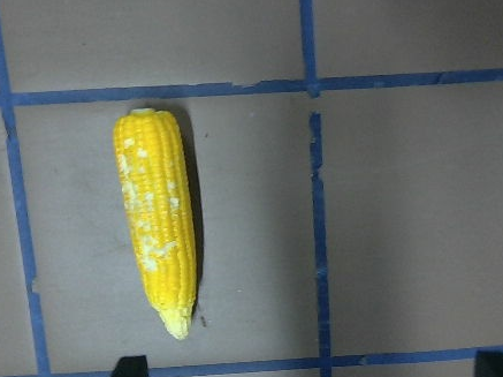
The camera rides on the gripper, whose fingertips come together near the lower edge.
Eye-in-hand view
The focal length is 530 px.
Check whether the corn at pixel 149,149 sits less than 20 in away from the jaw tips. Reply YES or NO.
YES
